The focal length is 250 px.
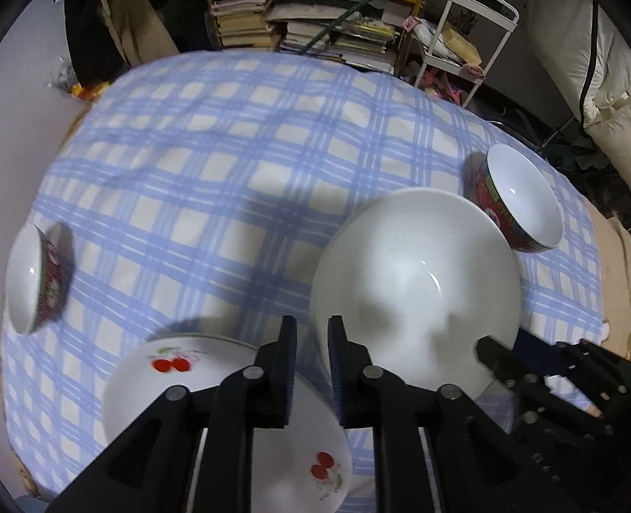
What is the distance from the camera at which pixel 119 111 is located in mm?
226

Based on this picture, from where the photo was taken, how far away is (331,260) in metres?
0.131

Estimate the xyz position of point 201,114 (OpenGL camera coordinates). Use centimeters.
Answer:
(-12.1, 15.2, -22.0)

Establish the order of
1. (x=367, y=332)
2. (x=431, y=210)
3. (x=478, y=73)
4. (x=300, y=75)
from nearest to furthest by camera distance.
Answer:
(x=431, y=210), (x=367, y=332), (x=300, y=75), (x=478, y=73)

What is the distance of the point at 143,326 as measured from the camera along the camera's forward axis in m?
0.165

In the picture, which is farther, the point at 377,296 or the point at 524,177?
the point at 524,177

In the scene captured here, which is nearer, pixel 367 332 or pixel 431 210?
pixel 431 210

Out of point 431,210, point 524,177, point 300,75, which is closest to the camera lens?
point 431,210

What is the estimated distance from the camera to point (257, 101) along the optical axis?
226mm

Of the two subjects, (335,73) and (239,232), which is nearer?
(239,232)

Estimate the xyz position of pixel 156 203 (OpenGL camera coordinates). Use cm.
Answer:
(-13.8, 4.7, -18.6)

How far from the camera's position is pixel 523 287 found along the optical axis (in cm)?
18.5

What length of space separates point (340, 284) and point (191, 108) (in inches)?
9.81

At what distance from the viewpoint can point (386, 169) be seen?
0.211 meters

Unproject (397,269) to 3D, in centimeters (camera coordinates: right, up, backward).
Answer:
(5.7, -0.9, -16.9)

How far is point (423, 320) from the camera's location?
0.549 feet

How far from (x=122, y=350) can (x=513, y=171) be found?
16.29 inches

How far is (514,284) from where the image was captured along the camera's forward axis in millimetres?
124

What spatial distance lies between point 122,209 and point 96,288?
77 mm

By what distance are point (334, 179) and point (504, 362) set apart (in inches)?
7.14

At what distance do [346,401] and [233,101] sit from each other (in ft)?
0.918

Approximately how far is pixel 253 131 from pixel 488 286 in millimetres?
234

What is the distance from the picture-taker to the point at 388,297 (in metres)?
0.169
